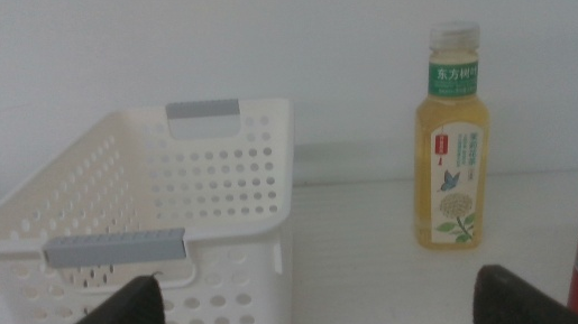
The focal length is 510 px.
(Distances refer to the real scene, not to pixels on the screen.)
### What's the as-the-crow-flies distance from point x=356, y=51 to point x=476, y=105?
approx. 188 mm

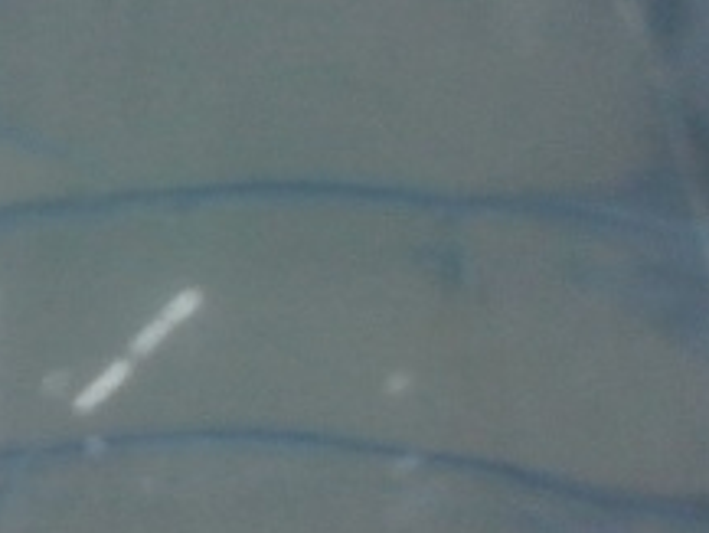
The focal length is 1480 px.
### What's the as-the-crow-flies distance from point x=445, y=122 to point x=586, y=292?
approx. 60 mm

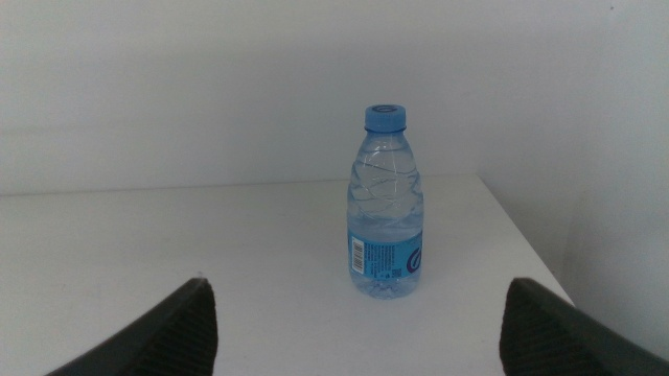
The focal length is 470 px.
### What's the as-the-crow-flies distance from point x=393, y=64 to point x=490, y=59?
approx. 120 mm

